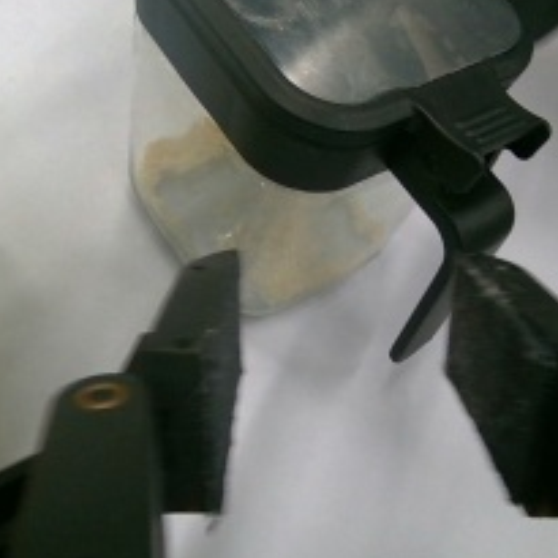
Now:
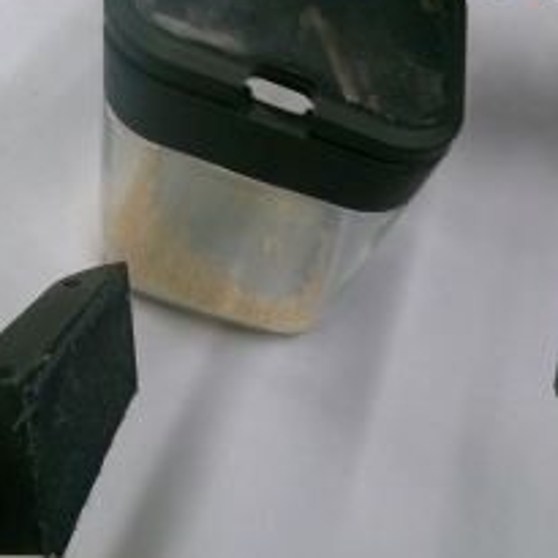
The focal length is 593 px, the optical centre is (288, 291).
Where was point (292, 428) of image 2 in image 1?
[363, 278]
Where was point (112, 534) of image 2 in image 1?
hidden
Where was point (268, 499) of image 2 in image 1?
[339, 327]
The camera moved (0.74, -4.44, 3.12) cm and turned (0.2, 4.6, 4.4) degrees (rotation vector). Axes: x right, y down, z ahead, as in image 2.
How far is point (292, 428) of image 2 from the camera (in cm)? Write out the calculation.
Same point in image 1: (363, 278)
Lens distortion: small
Without the rotation = (363, 278) rotated by (-0.2, -4.6, -4.4) degrees = (314, 276)
Parallax in y = 276 - 428 = -152 px
Pixels from centre = 276 - 291 = -15 px
Depth = (focal length × move down - pixels from centre × move ahead) / parallax = (593 × (-4.44) - (-15) × 3.12) / (-152) = (-2632.92 - (-46.8)) / (-152) = -2586.12 / (-152) = 17.0 cm
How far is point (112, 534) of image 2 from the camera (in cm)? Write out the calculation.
Same point in image 1: hidden, so can't triangulate
Estimated depth ≈ 14.4 cm
